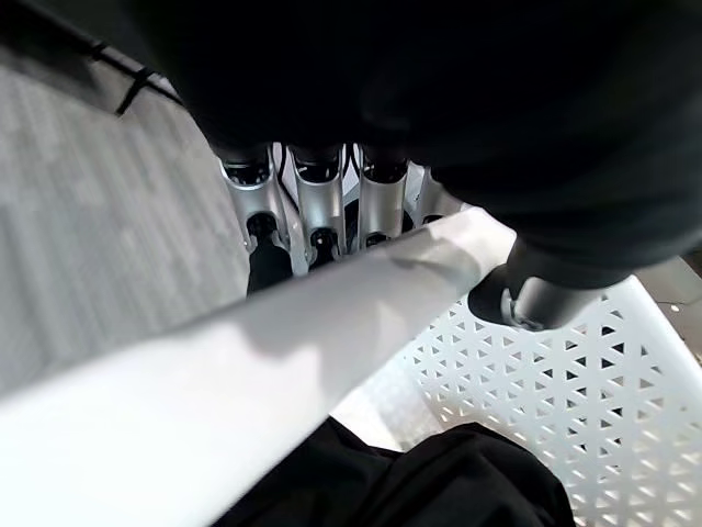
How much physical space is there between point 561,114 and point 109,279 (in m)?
0.993

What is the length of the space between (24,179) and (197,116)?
106.2 cm

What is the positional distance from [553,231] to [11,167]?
3.762 ft

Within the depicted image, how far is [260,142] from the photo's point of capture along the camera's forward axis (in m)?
0.085

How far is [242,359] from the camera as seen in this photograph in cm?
7.0

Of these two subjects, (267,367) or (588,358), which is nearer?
(267,367)

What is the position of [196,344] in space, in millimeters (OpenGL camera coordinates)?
(-31, -12, -66)

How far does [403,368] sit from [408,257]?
193 millimetres

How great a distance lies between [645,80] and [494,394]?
22.0 centimetres

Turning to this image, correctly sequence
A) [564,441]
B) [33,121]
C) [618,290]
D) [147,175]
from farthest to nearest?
[147,175], [33,121], [564,441], [618,290]

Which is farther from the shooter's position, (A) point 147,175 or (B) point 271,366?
(A) point 147,175

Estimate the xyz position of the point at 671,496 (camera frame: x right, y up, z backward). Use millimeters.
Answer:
(156, -107, -170)

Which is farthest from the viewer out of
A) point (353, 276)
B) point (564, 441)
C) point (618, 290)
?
point (564, 441)

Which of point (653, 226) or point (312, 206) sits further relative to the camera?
point (312, 206)

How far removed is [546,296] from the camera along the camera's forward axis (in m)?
0.086

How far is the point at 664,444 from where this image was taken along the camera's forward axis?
0.550 feet

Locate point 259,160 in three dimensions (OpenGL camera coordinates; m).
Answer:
(-0.032, 0.039, -0.109)

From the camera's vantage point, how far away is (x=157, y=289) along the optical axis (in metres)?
0.905

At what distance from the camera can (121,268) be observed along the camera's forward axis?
33.95 inches

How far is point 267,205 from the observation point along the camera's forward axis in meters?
0.123

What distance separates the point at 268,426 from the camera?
7.2 centimetres

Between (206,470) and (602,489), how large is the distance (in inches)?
9.06

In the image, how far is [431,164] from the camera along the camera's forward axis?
6.8cm
